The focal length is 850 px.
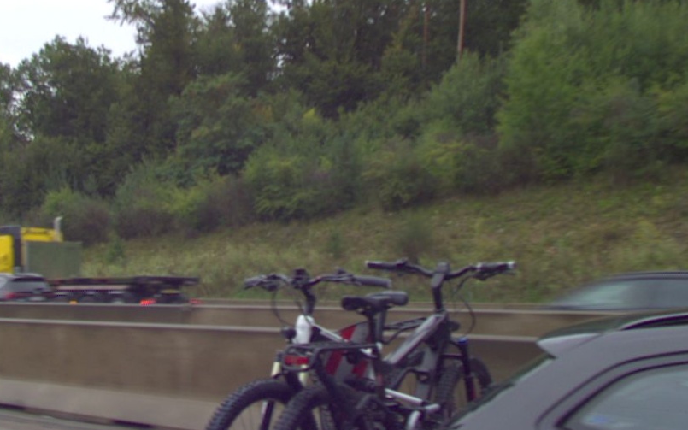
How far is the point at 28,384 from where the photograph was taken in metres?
9.16

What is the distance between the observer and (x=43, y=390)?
29.6 feet

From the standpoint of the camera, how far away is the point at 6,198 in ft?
238

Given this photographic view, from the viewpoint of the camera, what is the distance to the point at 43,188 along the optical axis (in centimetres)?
7332

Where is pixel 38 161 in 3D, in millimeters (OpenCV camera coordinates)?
(-27832, -4883, 74704)

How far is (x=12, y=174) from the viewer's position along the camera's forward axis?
2808 inches

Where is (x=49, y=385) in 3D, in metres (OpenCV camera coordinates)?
(-3.25, 1.83, 8.99)

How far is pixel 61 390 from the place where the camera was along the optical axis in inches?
349

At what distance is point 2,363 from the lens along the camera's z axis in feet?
30.8

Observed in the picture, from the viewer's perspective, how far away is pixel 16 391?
9176 millimetres

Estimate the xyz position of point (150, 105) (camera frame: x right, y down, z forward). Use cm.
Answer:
(-1741, -964, 7530)

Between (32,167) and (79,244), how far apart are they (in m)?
49.3

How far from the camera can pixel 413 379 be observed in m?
2.96
